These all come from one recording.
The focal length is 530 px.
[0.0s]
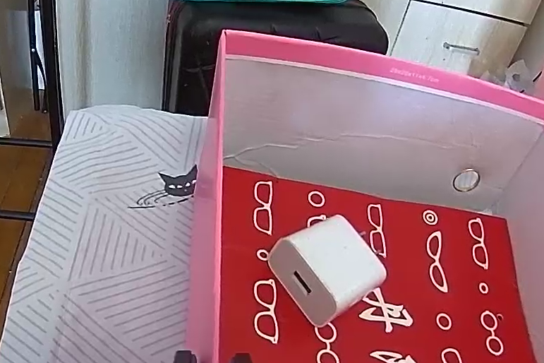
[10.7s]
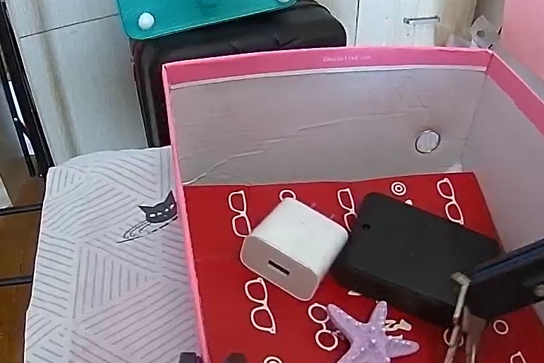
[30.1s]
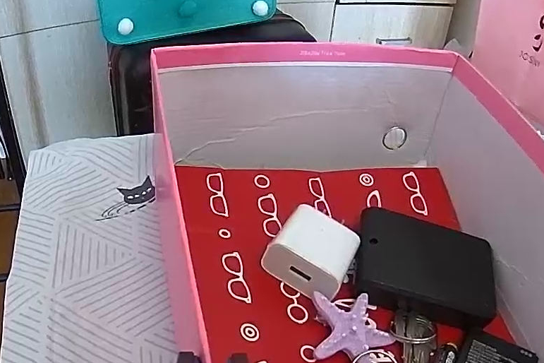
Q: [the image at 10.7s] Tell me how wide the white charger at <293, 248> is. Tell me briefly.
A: That'd be about 4.1 centimeters.
